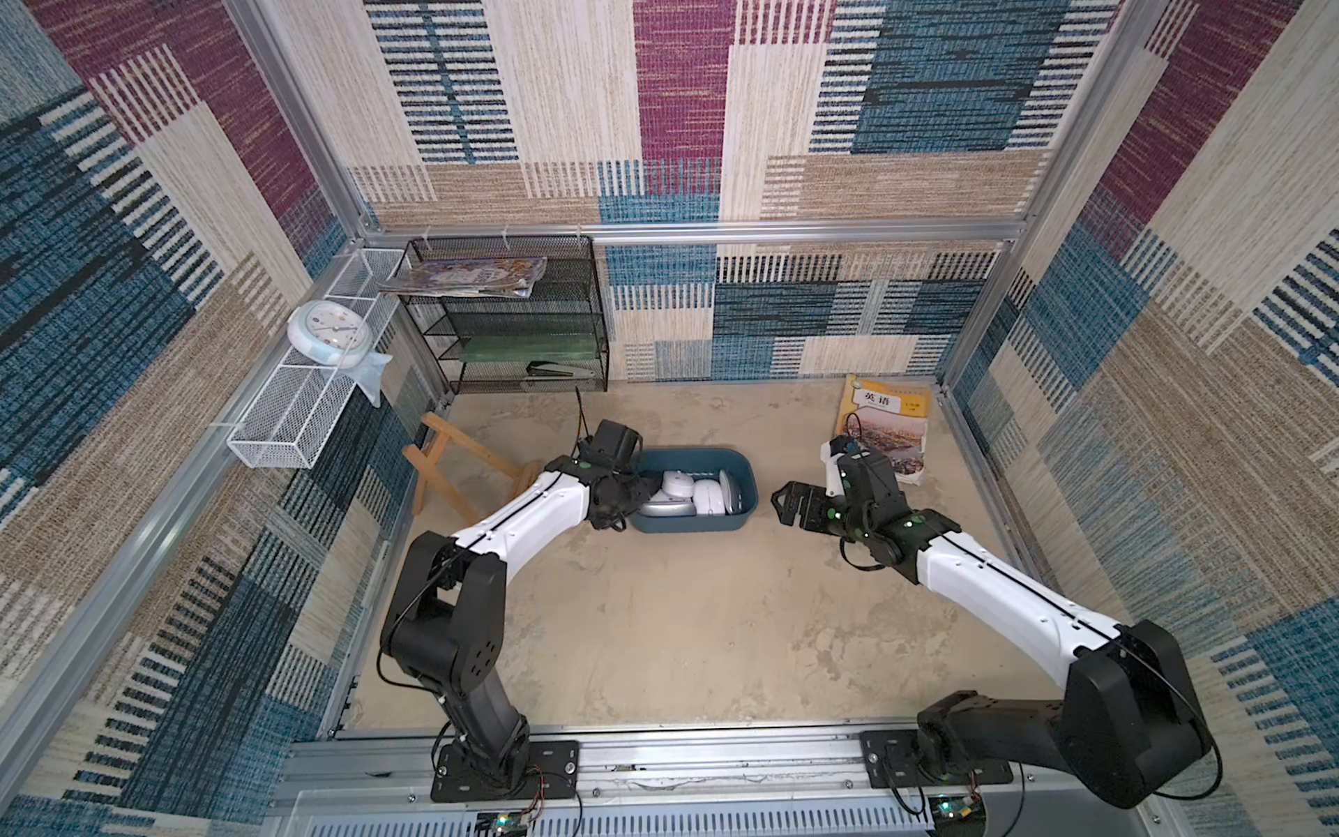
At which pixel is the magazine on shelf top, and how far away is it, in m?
(466, 273), 0.918 m
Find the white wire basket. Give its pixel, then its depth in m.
(337, 330), 0.767 m
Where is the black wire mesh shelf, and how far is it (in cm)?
(552, 339), 113.8 cm
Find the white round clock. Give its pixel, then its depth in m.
(331, 331), 0.762 m
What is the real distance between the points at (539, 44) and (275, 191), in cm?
43.0
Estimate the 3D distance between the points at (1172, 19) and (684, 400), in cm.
93.4
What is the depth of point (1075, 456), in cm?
87.9
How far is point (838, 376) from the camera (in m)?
1.255
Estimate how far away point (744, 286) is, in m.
1.074
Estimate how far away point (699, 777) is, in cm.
74.6
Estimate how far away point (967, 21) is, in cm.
72.9
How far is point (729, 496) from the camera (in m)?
0.973
